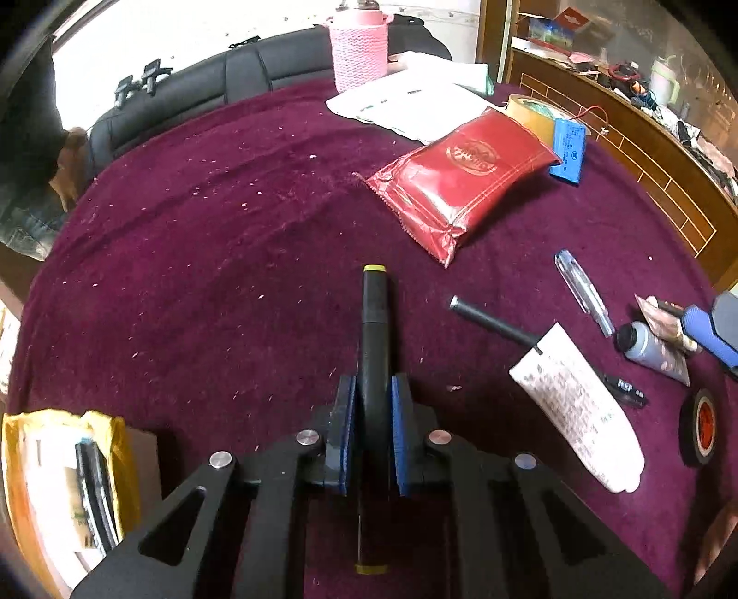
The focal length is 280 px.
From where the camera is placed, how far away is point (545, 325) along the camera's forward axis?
0.460 ft

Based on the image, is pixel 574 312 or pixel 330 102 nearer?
pixel 574 312

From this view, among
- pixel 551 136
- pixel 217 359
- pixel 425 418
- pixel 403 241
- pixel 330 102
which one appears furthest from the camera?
pixel 330 102

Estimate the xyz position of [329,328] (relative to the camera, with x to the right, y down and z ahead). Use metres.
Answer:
(-0.020, 0.009, 0.143)

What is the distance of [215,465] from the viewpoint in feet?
0.207

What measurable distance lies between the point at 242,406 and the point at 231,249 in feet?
0.355

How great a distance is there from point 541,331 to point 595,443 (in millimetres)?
70

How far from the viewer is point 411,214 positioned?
16.6 cm

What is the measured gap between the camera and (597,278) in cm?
15.6

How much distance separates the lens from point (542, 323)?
14.0cm

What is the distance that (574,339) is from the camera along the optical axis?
0.134 metres

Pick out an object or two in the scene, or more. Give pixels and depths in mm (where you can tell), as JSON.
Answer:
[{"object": "red foil packet", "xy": [462, 180], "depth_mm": 163}, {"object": "black tape roll", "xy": [704, 425]}, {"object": "yellow-edged box", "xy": [56, 466]}, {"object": "pink bottle", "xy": [358, 51]}, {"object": "maroon tablecloth", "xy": [231, 277], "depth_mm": 163}]

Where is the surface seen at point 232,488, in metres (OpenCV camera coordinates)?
(-0.037, 0.048, 0.059)

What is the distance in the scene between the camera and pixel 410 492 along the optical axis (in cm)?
6.6

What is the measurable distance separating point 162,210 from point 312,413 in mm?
247

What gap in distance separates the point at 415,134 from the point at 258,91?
3.609ft

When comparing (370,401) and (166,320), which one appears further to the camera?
(166,320)

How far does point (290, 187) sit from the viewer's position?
0.679 feet
